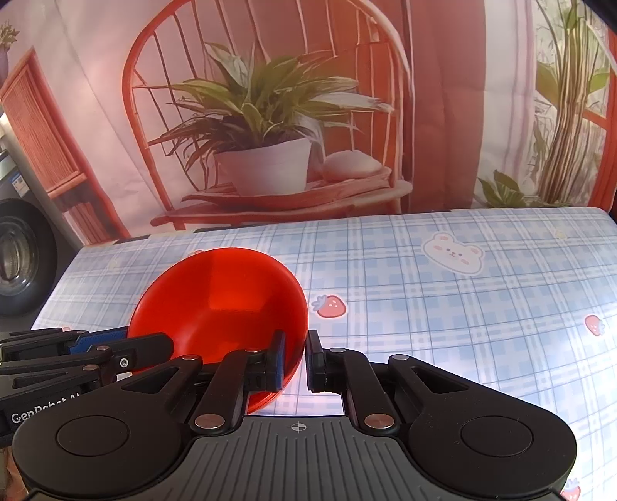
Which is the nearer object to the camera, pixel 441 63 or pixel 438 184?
pixel 441 63

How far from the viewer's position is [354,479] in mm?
41

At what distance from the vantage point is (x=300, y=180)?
1.373 feet

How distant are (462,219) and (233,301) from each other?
0.272 meters

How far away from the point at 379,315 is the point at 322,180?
0.254 m

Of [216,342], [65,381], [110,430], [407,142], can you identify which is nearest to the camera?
[110,430]

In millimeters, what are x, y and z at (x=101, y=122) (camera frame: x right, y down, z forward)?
(-319, -241, 350)

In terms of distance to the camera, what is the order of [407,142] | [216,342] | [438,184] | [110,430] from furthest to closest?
[438,184]
[407,142]
[216,342]
[110,430]

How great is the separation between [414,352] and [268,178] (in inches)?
12.73

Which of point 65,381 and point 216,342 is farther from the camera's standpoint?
point 216,342

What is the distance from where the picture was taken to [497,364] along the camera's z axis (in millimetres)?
176

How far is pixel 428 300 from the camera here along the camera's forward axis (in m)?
0.234

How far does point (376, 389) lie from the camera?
0.070 m

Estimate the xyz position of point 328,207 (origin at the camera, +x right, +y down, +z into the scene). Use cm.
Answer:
(5.4, -9.8, 45.2)

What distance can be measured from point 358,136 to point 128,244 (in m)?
0.396

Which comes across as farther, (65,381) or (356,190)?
(356,190)

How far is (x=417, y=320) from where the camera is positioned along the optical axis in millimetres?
224

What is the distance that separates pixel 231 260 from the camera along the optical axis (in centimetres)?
18.3

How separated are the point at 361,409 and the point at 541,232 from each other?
0.344 metres

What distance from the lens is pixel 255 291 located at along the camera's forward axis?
0.616 feet

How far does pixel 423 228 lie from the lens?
0.978 ft

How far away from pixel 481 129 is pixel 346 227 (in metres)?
0.267

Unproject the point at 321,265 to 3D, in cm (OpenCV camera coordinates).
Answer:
(2.7, -0.4, 29.1)
